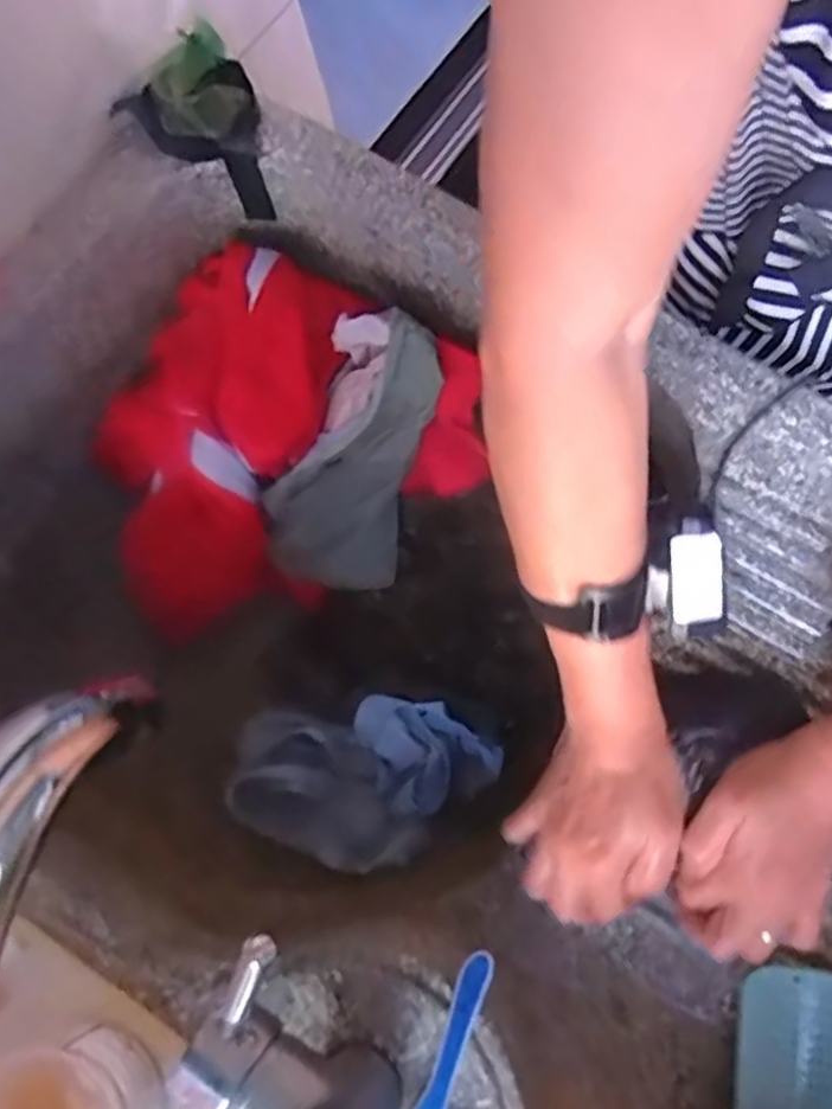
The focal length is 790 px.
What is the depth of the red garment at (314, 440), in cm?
64.3
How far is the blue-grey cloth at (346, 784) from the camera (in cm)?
59.8
